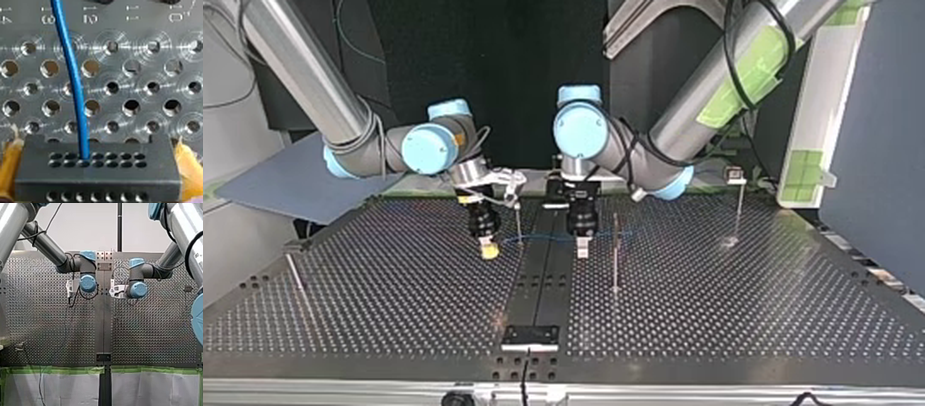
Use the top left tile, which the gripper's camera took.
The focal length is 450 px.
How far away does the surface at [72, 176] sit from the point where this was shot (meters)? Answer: about 0.113 m
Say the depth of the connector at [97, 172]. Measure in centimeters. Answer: about 11.4 cm
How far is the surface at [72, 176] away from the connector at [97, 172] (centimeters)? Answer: about 0.7 cm
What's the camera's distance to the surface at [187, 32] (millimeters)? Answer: about 212 mm
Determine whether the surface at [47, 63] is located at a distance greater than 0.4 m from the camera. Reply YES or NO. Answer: NO
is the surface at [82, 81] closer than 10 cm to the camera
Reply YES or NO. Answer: NO
